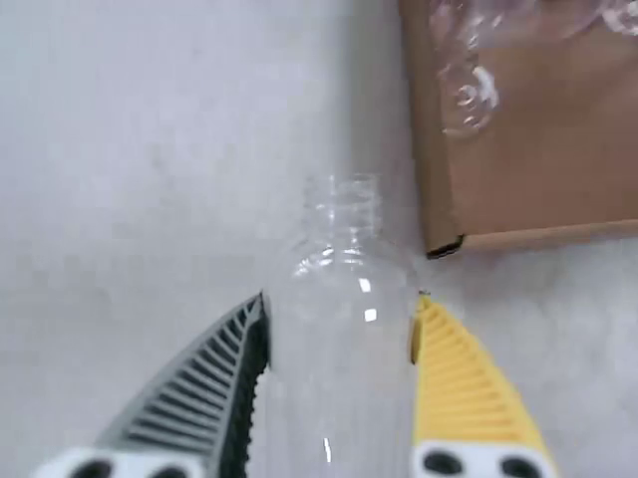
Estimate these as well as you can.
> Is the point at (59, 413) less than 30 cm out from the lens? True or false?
True
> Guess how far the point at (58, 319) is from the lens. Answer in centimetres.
I'd estimate 21.4 cm.
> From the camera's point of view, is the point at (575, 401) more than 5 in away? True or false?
True
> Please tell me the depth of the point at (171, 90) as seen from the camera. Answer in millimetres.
The camera is 234 mm from the point at (171, 90).
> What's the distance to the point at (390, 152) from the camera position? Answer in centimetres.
Roughly 22.8 cm from the viewpoint.
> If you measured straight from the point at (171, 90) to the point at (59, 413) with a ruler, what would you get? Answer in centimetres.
Best guess: 16.6 cm.
